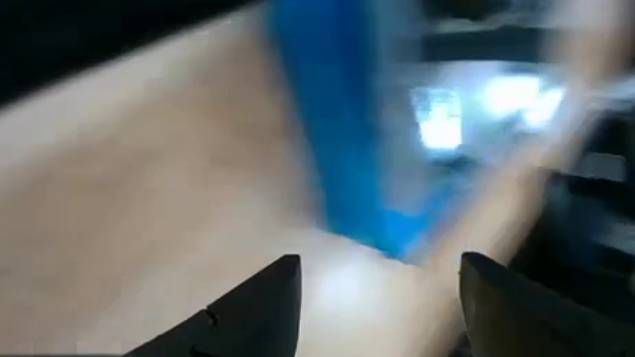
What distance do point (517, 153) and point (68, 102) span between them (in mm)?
308

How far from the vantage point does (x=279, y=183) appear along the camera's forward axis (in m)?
0.176

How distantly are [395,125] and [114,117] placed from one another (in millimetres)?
86

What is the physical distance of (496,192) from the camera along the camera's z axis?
0.321 meters

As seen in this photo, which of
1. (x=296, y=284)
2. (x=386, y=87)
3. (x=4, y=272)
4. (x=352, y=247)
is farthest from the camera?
(x=352, y=247)

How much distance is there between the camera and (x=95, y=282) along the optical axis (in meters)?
0.133

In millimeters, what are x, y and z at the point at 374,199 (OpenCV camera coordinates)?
(21, 8, 164)

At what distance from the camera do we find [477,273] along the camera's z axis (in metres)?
0.091

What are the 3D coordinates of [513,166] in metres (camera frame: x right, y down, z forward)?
(0.152, -0.009, 0.337)

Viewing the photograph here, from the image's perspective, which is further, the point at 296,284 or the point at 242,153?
the point at 242,153

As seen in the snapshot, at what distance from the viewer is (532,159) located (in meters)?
0.364

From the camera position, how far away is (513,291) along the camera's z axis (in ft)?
0.260

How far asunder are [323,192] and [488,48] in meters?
0.093

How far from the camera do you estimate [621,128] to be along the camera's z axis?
1.925 feet

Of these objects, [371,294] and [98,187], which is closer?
[98,187]

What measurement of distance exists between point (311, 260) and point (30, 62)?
0.404 feet

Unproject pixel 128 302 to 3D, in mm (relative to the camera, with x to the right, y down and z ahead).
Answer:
(-59, 39, 140)

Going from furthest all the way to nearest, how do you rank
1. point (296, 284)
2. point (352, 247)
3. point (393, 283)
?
1. point (393, 283)
2. point (352, 247)
3. point (296, 284)

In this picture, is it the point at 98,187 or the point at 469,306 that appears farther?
the point at 98,187

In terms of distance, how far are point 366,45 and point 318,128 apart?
4.1 centimetres

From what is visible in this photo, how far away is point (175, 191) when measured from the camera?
0.481 feet

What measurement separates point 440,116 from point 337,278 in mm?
89

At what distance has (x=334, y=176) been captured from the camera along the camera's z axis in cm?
17.4
